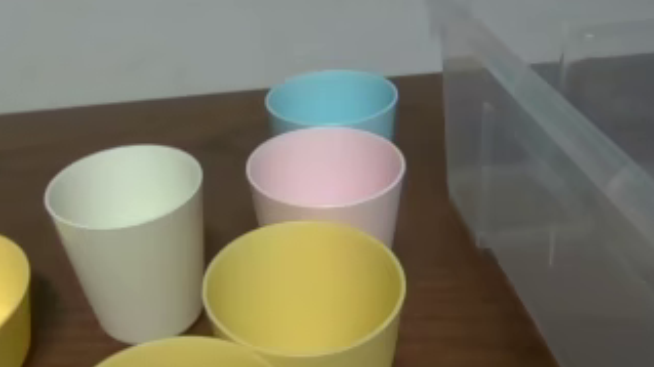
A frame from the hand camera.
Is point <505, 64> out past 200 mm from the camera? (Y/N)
Y

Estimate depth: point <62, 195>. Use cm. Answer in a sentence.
The depth of point <62, 195> is 32.1 cm.

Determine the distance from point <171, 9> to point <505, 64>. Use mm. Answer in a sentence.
A string stretched from point <171, 9> to point <505, 64> would measure 354 mm.

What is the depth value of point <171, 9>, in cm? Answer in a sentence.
Seen from the camera, point <171, 9> lies at a depth of 56.4 cm.

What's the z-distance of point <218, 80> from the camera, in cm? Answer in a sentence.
Point <218, 80> appears at a camera distance of 60.5 cm.

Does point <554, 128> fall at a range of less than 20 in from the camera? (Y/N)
Y

